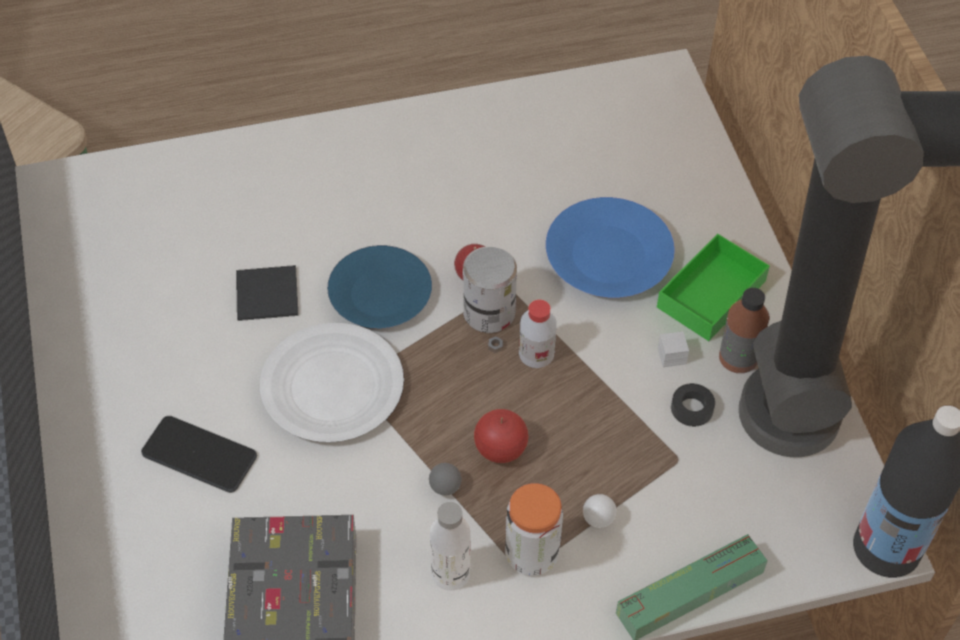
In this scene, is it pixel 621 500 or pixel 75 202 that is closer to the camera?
pixel 621 500

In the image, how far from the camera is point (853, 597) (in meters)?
1.921

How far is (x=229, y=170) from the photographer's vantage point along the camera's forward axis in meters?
2.312

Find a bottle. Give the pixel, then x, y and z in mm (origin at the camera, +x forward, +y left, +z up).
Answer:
(450, 548), at (1809, 35, -274)

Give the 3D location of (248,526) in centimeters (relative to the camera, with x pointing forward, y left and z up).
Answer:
(188.3, 28.9, -25.8)

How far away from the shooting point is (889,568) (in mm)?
1895

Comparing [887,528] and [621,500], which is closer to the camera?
[887,528]

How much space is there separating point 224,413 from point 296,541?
26.3cm

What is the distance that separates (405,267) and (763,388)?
0.541 metres

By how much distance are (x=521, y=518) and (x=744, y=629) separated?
0.903m

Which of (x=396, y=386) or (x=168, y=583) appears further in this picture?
(x=396, y=386)

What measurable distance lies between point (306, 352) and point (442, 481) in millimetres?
296

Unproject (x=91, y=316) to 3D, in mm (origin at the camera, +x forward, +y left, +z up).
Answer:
(2147, 553, 5)

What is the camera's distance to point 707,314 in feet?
7.064

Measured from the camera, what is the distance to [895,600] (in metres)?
2.195

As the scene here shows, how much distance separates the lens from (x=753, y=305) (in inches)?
78.36

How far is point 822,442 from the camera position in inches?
78.64

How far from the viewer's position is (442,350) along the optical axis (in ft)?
6.936
